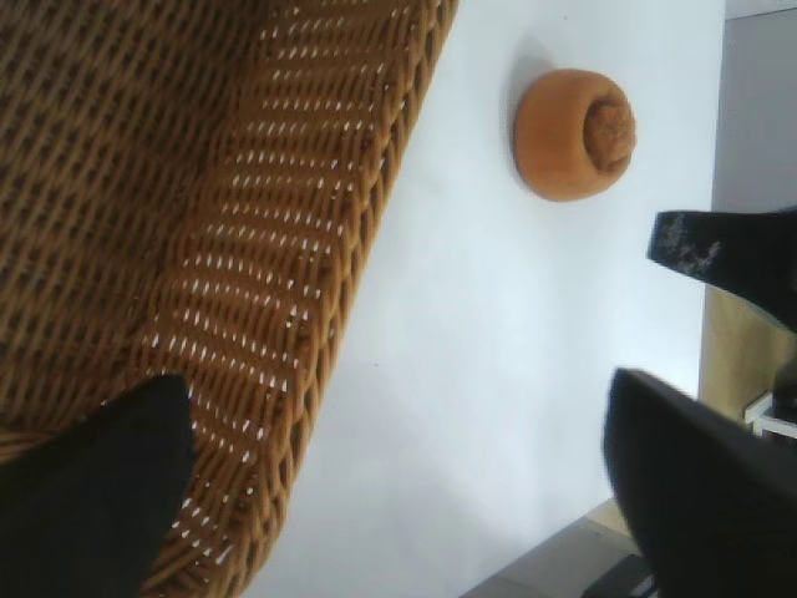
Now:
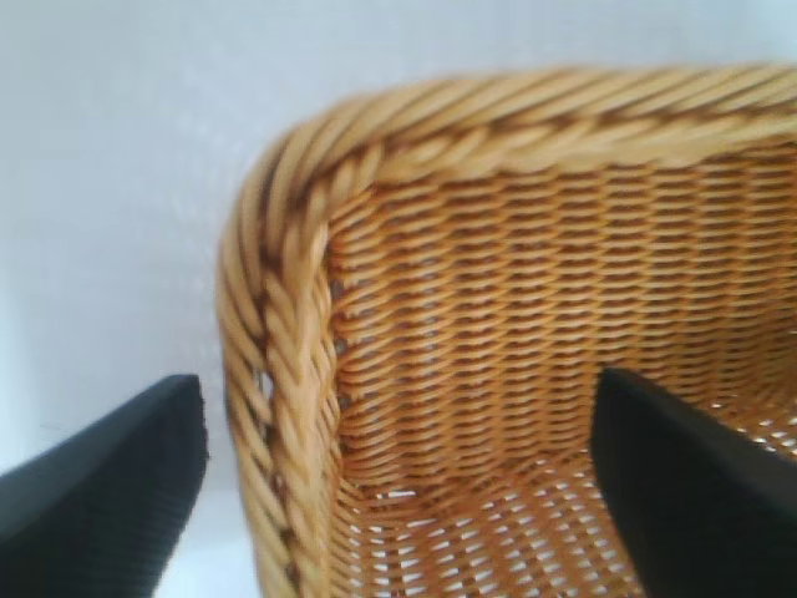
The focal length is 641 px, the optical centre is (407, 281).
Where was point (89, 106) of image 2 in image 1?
out of view
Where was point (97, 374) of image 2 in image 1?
out of view
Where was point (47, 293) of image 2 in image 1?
out of view
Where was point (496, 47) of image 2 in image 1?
out of view
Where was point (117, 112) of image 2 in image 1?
out of view
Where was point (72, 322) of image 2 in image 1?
out of view
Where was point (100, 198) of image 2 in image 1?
out of view
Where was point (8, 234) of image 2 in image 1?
out of view
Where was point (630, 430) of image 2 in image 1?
on the gripper
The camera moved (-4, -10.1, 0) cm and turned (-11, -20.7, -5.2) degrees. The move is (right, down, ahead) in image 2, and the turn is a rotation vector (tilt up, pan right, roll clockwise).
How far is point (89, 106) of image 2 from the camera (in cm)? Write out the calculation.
Same point in image 1: out of view, so can't triangulate
Estimated depth ≈ 17.8 cm
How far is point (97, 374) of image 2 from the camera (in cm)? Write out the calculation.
Same point in image 1: out of view, so can't triangulate
Estimated depth ≈ 20.3 cm
